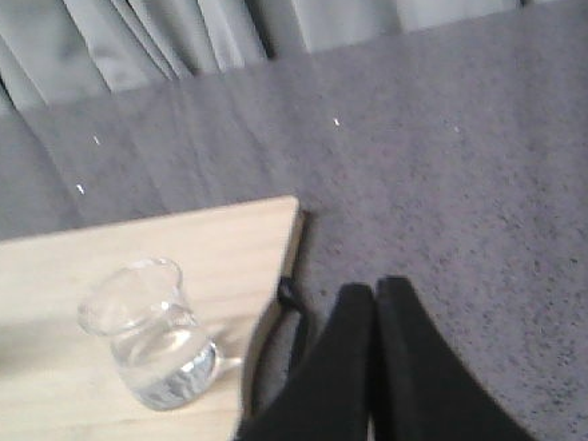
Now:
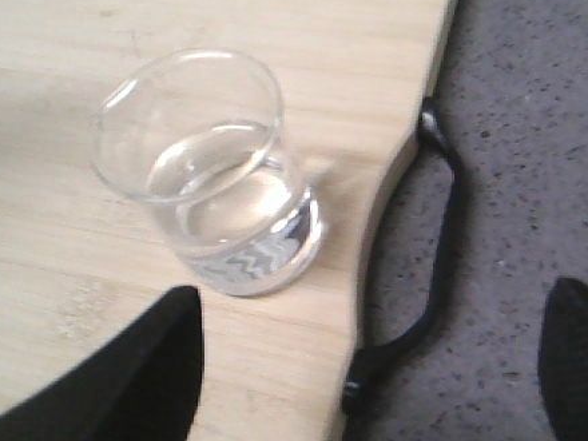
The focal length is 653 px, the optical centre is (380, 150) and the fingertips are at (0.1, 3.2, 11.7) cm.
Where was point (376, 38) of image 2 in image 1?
[250, 251]
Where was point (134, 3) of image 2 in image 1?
[90, 270]
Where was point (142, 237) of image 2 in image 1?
[104, 396]
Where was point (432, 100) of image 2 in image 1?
[289, 280]
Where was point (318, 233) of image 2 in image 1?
[218, 364]
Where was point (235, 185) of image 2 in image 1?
[165, 340]
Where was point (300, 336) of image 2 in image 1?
[208, 419]
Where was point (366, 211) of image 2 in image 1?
[247, 345]
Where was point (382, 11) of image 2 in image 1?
[253, 236]
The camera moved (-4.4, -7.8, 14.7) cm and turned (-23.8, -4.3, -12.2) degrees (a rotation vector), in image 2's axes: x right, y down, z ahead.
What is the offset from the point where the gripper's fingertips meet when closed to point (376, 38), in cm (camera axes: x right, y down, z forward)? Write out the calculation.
Same point in image 1: (250, 251)
Lens distortion: small
With the camera's turn undone = (250, 251) rotated by (23.8, 4.3, 12.2) degrees = (308, -48)
Disparity in y = -48 − 38 = -86 px
Pixels from centre = -48 − 150 = -198 px
Depth = (focal length × move down − pixels from centre × move ahead) / disparity = (653 × (-7.8) − (-198) × 14.7) / (-86) = (-5093.4 − (-2910.6)) / (-86) = -2182.8 / (-86) = 25.4 cm
Right of the camera = (x − centre x) × depth / focal length = (376 − 380) × 25.4 / 653 = -0.2 cm
Down from the camera = (y − centre y) × depth / focal length = (38 − 150) × 25.4 / 653 = -4.4 cm
From the fingertips = (right, down, depth) − fingertips = (-0.2, -4.4, 25.4) − (0.1, 3.2, 11.7) = (-0.3, -7.6, 13.7) cm
Between the fingers? no
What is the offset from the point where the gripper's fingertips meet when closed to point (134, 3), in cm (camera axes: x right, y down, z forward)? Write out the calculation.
Same point in image 1: (90, 270)
Lens distortion: small
With the camera's turn undone = (90, 270) rotated by (23.8, 4.3, 12.2) degrees = (150, -63)
Disparity in y = -63 − 3 = -66 px
Pixels from centre = -63 − 150 = -213 px
Depth = (focal length × move down − pixels from centre × move ahead) / disparity = (653 × (-7.8) − (-213) × 14.7) / (-66) = (-5093.4 − (-3131.1)) / (-66) = -1962.3 / (-66) = 29.7 cm
Right of the camera = (x − centre x) × depth / focal length = (134 − 380) × 29.7 / 653 = -11.2 cm
Down from the camera = (y − centre y) × depth / focal length = (3 − 150) × 29.7 / 653 = -6.7 cm
From the fingertips = (right, down, depth) − fingertips = (-11.2, -6.7, 29.7) − (0.1, 3.2, 11.7) = (-11.3, -9.9, 18.0) cm
Between the fingers? no
